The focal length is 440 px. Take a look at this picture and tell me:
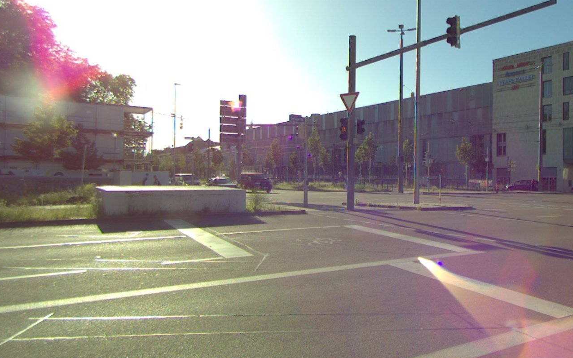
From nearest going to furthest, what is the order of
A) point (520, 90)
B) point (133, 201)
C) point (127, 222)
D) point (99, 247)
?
point (99, 247)
point (127, 222)
point (133, 201)
point (520, 90)

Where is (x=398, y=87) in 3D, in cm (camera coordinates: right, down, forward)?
(1035, -810, 3967)

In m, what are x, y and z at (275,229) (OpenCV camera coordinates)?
(-0.23, 1.11, 10.15)

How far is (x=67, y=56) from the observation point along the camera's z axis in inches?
2105

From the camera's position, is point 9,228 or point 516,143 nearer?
point 9,228

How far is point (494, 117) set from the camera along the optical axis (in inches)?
2760

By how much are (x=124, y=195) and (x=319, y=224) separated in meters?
5.40

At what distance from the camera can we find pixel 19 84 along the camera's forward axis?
51.2 m

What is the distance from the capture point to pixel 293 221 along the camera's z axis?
37.8 feet

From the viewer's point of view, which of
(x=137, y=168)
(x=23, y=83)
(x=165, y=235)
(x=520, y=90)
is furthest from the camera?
(x=520, y=90)

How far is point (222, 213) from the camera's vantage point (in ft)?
43.0

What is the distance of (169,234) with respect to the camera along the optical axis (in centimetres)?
933

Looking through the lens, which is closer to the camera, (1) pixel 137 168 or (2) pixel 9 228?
(2) pixel 9 228

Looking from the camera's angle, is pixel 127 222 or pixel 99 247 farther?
pixel 127 222

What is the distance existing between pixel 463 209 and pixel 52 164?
41223 mm

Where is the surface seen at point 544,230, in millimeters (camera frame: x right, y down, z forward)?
(6482, 1239, 10566)

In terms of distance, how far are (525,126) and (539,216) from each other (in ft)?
197

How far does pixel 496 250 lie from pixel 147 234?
6.81m

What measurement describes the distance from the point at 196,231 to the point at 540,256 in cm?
683

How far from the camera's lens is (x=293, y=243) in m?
8.48

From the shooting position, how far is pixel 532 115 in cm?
6452

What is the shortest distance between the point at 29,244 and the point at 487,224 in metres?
10.3

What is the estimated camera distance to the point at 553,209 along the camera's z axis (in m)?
16.6
